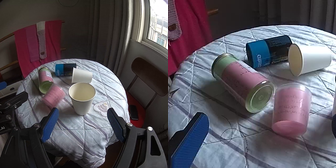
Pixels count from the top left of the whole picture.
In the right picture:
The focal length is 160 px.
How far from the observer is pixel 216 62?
0.340 metres

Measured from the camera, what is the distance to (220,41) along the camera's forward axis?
0.525 m

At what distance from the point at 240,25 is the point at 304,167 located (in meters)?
1.536

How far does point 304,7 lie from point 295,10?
0.433 feet

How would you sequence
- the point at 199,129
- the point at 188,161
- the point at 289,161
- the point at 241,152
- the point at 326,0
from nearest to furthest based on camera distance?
the point at 188,161, the point at 199,129, the point at 289,161, the point at 241,152, the point at 326,0

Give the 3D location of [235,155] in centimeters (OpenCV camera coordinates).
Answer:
(-2.8, 11.4, 24.1)

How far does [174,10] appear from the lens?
0.898m

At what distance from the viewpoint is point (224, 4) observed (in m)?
1.351

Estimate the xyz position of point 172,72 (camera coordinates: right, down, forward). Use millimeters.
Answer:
(-593, -74, 1106)

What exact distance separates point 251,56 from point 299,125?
201mm

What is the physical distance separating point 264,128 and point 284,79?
133mm

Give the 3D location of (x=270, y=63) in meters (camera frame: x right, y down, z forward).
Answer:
(0.045, -0.049, 0.387)

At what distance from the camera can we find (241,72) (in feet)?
0.960

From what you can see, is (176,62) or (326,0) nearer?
(326,0)

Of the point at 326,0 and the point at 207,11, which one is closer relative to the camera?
the point at 326,0

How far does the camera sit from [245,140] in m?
0.262

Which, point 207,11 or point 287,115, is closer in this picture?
point 287,115

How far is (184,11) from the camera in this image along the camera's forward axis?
939 millimetres

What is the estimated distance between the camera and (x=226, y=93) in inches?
13.64

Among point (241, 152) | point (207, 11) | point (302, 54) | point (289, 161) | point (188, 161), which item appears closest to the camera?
point (188, 161)

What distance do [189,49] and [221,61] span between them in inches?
34.70

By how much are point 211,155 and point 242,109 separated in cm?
10.8

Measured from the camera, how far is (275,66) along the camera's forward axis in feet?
1.302
